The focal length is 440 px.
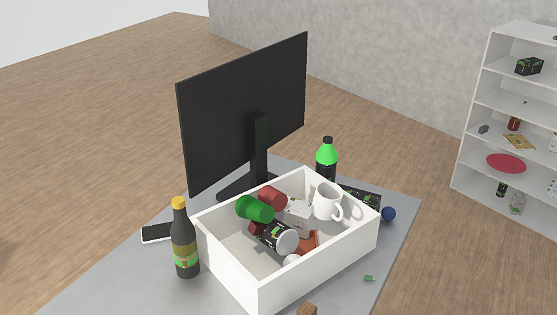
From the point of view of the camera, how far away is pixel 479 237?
2592mm

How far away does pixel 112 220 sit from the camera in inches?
106.28

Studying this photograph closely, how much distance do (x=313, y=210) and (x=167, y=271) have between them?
414mm

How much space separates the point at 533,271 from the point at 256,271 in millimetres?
1909

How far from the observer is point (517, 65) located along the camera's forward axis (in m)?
2.43

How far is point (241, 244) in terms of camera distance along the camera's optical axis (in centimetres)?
122.1

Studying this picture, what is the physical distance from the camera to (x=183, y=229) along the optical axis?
1040 millimetres

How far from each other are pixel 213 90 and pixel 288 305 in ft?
1.83

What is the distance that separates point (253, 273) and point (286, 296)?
13.4 centimetres

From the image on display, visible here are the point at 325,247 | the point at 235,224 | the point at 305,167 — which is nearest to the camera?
the point at 325,247

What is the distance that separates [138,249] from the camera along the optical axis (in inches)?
47.45

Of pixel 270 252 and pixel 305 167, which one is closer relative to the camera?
pixel 270 252

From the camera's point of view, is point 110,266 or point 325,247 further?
point 110,266

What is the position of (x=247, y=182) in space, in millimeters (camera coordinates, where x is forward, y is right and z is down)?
(1461, -101, 82)

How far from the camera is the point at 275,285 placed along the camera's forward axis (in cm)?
97.9

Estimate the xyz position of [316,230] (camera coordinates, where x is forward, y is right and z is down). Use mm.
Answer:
(1273, 111, 210)

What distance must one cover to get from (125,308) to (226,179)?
0.56 m

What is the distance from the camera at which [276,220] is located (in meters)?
1.16

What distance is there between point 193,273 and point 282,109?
0.57m

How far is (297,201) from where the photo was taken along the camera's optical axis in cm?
125.1

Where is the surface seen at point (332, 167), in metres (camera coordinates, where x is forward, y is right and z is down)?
(1.374, 0.169, 0.032)

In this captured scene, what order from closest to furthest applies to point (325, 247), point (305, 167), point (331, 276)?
point (325, 247)
point (331, 276)
point (305, 167)

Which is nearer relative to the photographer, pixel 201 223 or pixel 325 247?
pixel 325 247
